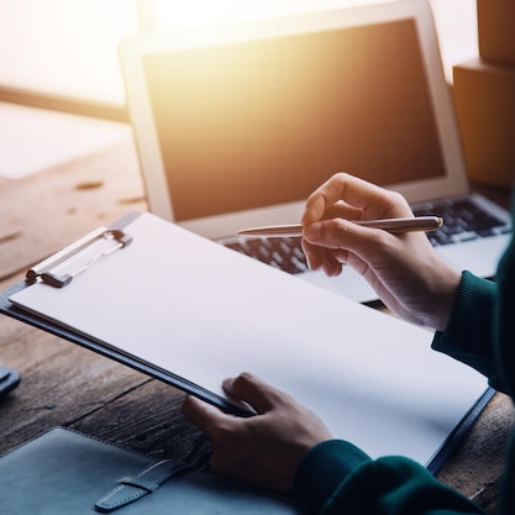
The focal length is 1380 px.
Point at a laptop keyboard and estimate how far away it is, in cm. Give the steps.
Location: (451, 231)
Opposite edges: (226, 246), (505, 221)
Apparent size = sqrt((505 - 226)**2 + (246 - 221)**2) = 280 px
Physical size ~ 23.4 cm
Depth = focal length * physical size / apparent size = 1380 * 23.4 / 280 = 115.3 cm
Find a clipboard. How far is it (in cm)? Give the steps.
Location: (289, 367)
Opposite edges: (33, 267), (478, 411)
Apparent size = sqrt((478 - 33)**2 + (411 - 267)**2) = 468 px
Physical size ~ 30.9 cm
Depth = focal length * physical size / apparent size = 1380 * 30.9 / 468 = 91.1 cm
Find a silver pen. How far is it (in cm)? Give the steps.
Location: (373, 224)
Opposite edges: (237, 234), (442, 221)
Apparent size = sqrt((442 - 237)**2 + (234 - 221)**2) = 205 px
Physical size ~ 13.8 cm
Depth = focal length * physical size / apparent size = 1380 * 13.8 / 205 = 92.9 cm
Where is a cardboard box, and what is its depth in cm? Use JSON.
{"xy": [503, 114], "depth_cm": 123.7}
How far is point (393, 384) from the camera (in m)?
0.908
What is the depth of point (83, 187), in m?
1.303
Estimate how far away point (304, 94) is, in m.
1.202
